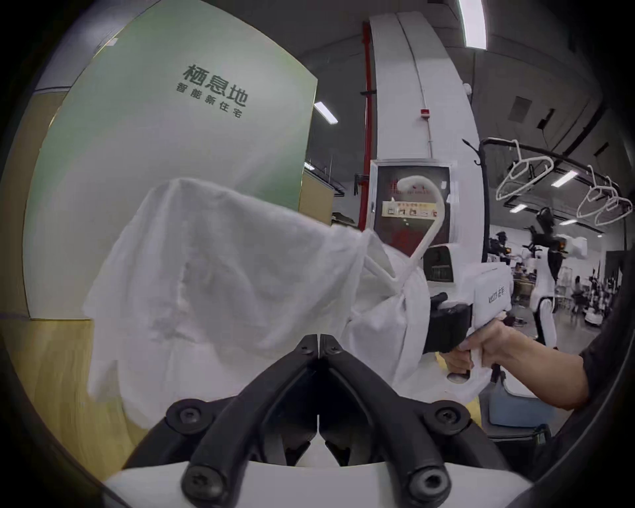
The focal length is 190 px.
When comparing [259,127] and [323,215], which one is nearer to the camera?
[259,127]

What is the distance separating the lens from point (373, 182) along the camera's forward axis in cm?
135.4

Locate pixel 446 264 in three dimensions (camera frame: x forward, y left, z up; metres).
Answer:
(0.168, -0.135, -0.010)

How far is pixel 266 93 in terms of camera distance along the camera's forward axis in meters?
0.645

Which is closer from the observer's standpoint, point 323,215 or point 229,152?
point 229,152

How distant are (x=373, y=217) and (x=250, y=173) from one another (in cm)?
97.1

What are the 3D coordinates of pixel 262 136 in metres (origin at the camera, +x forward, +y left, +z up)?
(0.686, 0.238, 0.511)

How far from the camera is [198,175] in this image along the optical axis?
0.501 meters

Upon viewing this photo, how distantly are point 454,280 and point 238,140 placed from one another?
0.783 metres

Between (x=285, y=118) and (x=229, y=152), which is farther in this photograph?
(x=285, y=118)

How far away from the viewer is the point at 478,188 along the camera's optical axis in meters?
1.098

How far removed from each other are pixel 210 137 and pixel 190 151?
0.096 m

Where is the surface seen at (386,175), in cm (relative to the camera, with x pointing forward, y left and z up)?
(130.0, -53.0, 61.0)

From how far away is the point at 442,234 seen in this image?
1099 mm

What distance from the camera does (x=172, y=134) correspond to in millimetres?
388

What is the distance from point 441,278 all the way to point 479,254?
1.469m

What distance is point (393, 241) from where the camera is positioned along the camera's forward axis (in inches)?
50.51

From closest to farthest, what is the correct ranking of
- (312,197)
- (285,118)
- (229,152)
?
(229,152) < (285,118) < (312,197)

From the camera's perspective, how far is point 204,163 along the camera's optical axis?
508 mm

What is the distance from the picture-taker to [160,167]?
38.9 cm

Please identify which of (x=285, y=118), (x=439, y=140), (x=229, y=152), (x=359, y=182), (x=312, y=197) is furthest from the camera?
(x=359, y=182)

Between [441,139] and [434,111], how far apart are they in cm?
35.1

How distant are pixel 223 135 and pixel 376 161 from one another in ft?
3.867
